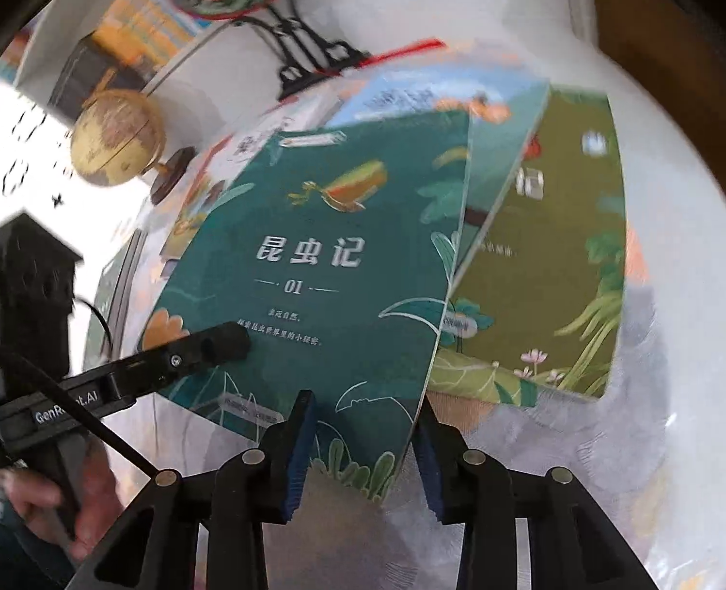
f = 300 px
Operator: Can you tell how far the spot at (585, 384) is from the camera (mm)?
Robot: 90 millimeters
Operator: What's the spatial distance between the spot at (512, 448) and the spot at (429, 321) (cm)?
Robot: 6.8 centimeters
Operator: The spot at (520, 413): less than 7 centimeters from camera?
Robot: No
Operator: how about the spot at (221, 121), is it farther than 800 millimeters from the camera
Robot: No
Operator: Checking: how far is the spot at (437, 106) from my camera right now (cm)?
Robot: 18.2 centimeters
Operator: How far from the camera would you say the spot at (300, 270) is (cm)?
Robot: 15.5 centimeters
